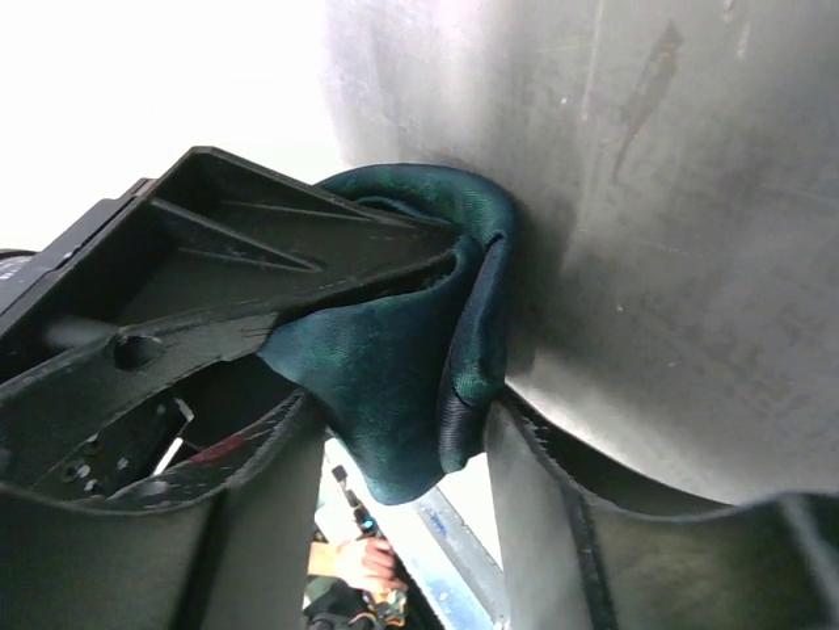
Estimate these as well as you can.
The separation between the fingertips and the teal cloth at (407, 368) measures 2.8 cm.
